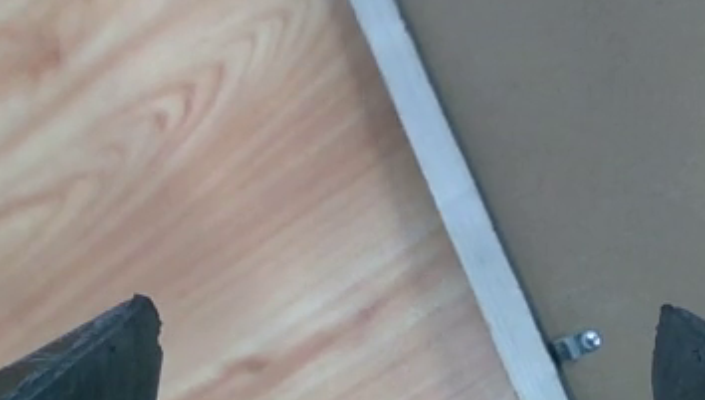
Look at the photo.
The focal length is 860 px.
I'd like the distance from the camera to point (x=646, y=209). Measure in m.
0.321
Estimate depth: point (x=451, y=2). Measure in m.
0.322
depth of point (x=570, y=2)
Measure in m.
0.319
